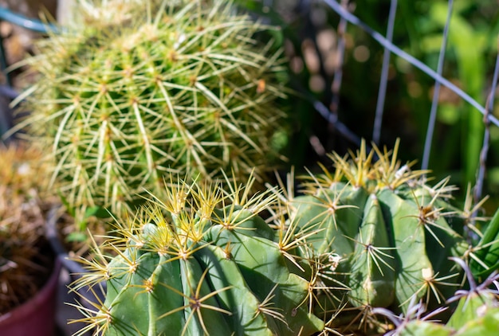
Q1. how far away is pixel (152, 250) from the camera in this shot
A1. 21.0 inches

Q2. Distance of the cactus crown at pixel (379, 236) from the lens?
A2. 23.4 inches

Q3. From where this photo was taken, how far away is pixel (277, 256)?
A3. 21.3 inches

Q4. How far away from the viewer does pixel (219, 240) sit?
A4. 21.3 inches

